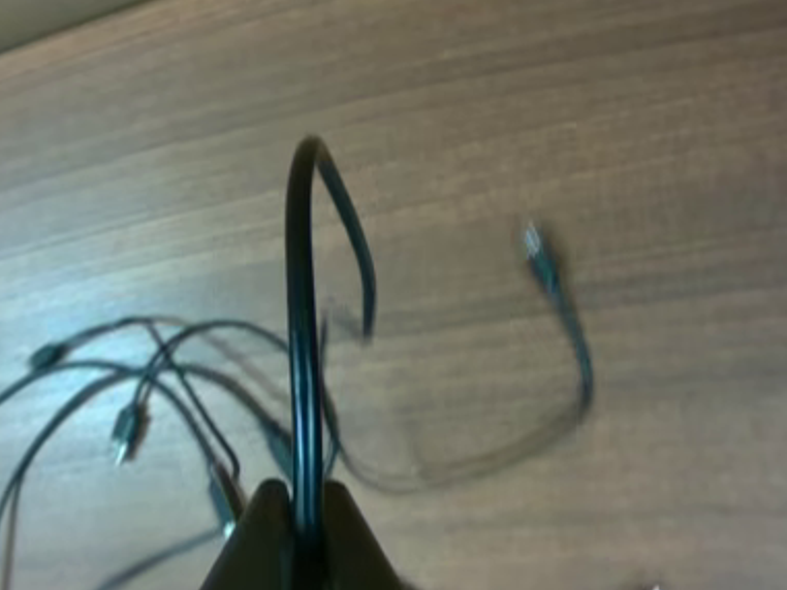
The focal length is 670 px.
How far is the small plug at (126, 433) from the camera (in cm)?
39.8
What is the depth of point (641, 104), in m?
0.333
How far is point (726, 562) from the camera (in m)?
0.300
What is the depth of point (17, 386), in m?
0.417
